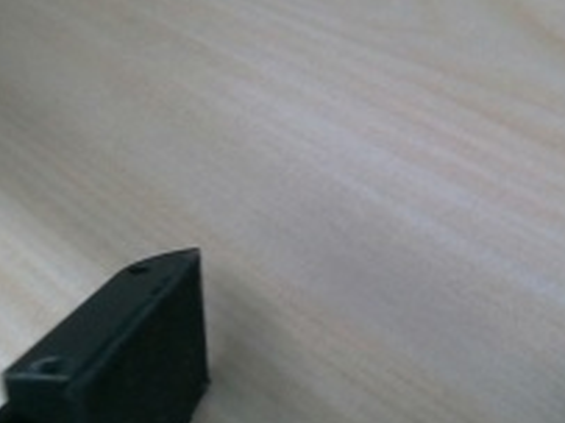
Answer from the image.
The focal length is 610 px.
Between pixel x=555, y=274 and pixel x=98, y=154, the one that comes first in depth is pixel x=555, y=274.
Between pixel x=538, y=379 and pixel x=327, y=190, the one that comes first in depth is pixel x=538, y=379.
The distance of pixel x=285, y=377 from pixel x=555, y=274 is about 0.052 m.
The depth of pixel x=285, y=377 is 0.102 m.
From where the picture was taken, pixel x=201, y=374 is about 0.101 m away.
Measured from the camera, pixel x=210, y=285 is 0.113 m away.
